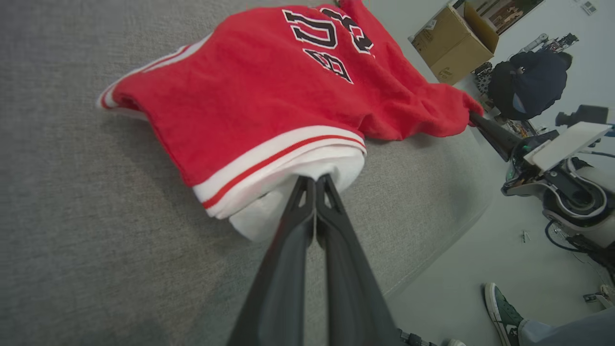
Q1. camera to pixel [514, 12] distance pls
A. 1781 mm B. 2829 mm C. 4492 mm
A1. B

Q2. camera to pixel [192, 296] distance pls
A. 111 mm B. 67 mm
A2. A

Q3. camera to pixel [230, 283] distance pls
A. 123 mm B. 191 mm
A3. A

Q4. camera to pixel [105, 290] distance pls
A. 21 mm B. 198 mm C. 44 mm D. 94 mm
A4. D

Q5. camera to pixel [79, 75] distance pls
A. 115 mm B. 60 mm C. 224 mm D. 31 mm
A5. A

